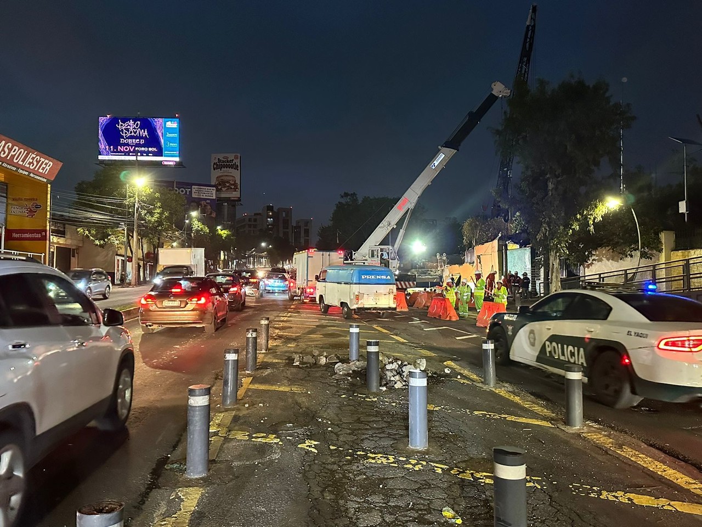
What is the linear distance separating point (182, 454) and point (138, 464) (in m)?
0.44

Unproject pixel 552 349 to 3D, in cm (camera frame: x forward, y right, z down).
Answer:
(815, 315, 136)

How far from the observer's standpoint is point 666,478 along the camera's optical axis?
4.64 metres

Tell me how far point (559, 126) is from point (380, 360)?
1898cm

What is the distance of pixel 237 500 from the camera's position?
4.08 m

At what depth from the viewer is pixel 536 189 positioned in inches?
1017

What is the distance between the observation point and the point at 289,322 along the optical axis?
58.0 feet

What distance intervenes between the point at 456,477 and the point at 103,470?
3178 millimetres

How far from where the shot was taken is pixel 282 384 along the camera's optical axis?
8.19 m

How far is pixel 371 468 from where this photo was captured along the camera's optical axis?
478 centimetres

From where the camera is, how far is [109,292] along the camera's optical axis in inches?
1220

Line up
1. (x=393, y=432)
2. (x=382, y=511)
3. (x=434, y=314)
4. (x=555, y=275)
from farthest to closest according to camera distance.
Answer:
(x=555, y=275) → (x=434, y=314) → (x=393, y=432) → (x=382, y=511)

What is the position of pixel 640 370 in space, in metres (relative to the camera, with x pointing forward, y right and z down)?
(6.37, 3.56, 1.31)

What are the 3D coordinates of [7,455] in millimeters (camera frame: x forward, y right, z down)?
(3307, -2184, 1221)

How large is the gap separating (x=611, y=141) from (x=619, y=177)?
1737 millimetres

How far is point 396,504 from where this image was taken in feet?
13.2

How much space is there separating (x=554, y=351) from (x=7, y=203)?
2363 centimetres

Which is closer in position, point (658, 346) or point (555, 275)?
point (658, 346)

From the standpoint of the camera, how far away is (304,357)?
1016cm

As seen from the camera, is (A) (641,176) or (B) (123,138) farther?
(B) (123,138)

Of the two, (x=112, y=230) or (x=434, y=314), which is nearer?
(x=434, y=314)

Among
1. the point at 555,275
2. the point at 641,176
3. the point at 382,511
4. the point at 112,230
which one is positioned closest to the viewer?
the point at 382,511

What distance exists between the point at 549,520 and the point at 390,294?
49.7 ft
